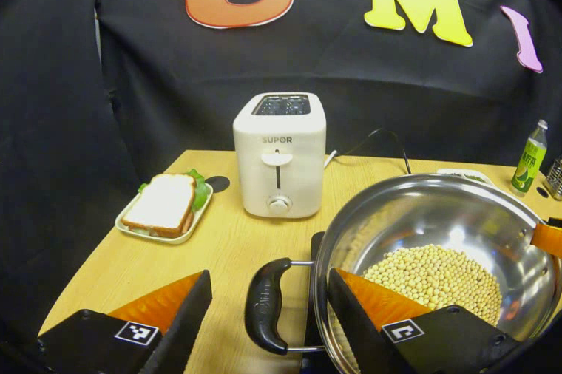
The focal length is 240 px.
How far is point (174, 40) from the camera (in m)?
0.438
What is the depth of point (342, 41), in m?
0.430
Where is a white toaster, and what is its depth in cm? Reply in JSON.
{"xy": [279, 125], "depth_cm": 26.6}
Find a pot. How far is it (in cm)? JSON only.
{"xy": [418, 210], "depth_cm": 23.2}
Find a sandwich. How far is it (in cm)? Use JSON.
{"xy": [174, 195], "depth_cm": 34.1}
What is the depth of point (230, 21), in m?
0.415
